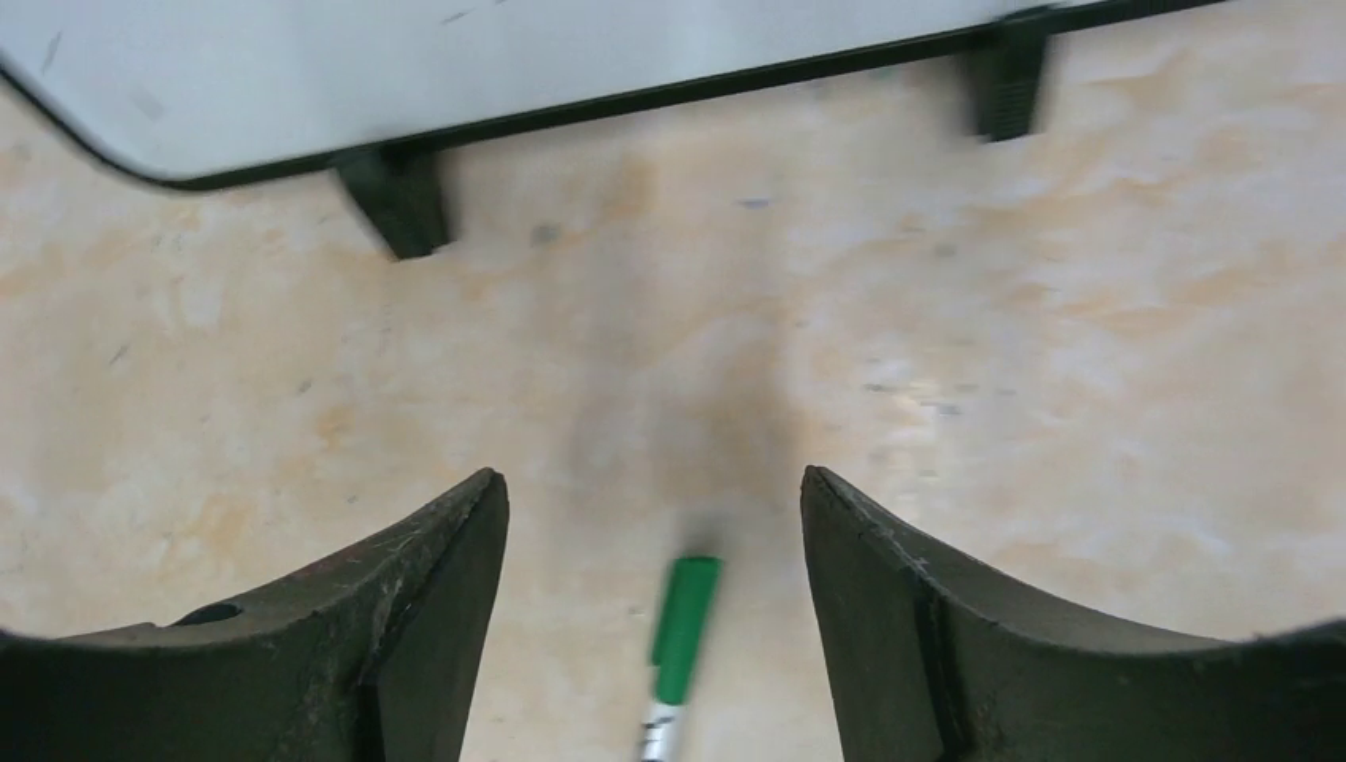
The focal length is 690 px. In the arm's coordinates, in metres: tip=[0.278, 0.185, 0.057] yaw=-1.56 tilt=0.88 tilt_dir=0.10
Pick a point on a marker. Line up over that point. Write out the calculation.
Marker: at (694, 575)
Where the gripper would land: (675, 458)
Offset right in the image ~ 0.006 m
Offset up in the image ~ -0.031 m
Image right, in the arm's axes = (cos(yaw), sin(yaw)) = (cos(-1.56), sin(-1.56)) = (0.011, -1.000)
Image up, in the arm's axes = (-sin(yaw), cos(yaw)) = (1.000, 0.011)
Move = offset right * image right + offset up * image up = 0.006 * (0.011, -1.000) + (-0.031) * (1.000, 0.011) = (-0.031, -0.006) m
Target = tip + move = (0.278, 0.185) + (-0.031, -0.006) = (0.247, 0.179) m
Distance to move = sqrt((-0.031)**2 + (-0.006)**2) = 0.032 m
Lined up before the move (within 0.02 m)? 0.032 >= 0.02, so no
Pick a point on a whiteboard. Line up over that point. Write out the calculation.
Whiteboard: at (203, 88)
Where the gripper would land: (675, 458)
Offset right in the image ~ -0.106 m
Offset up in the image ~ 0.088 m
Image right, in the arm's axes = (cos(yaw), sin(yaw)) = (cos(-1.56), sin(-1.56)) = (0.011, -1.000)
Image up, in the arm's axes = (-sin(yaw), cos(yaw)) = (1.000, 0.011)
Move = offset right * image right + offset up * image up = -0.106 * (0.011, -1.000) + 0.088 * (1.000, 0.011) = (0.087, 0.107) m
Target = tip + move = (0.278, 0.185) + (0.087, 0.107) = (0.365, 0.292) m
Distance to move = sqrt(0.087**2 + 0.107**2) = 0.138 m
Lined up before the move (within 0.02 m)? 0.138 >= 0.02, so no
